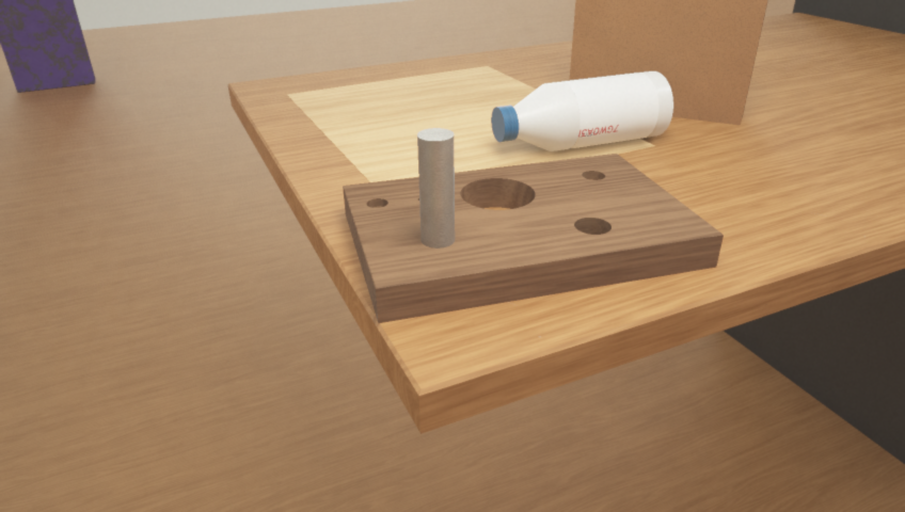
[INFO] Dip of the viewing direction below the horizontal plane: 30 deg
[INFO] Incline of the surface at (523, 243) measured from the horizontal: 0 deg
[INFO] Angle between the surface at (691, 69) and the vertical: 0 deg
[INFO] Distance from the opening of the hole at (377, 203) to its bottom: 0.6 cm
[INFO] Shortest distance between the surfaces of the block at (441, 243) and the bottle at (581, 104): 4.9 cm
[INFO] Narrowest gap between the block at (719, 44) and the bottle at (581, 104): 4.0 cm
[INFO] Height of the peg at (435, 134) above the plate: 6.8 cm
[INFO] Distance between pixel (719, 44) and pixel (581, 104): 17.0 cm
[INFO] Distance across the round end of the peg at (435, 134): 2.1 cm
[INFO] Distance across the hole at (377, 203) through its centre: 1.5 cm
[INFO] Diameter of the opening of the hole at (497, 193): 5.2 cm
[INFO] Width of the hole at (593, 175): 1.7 cm
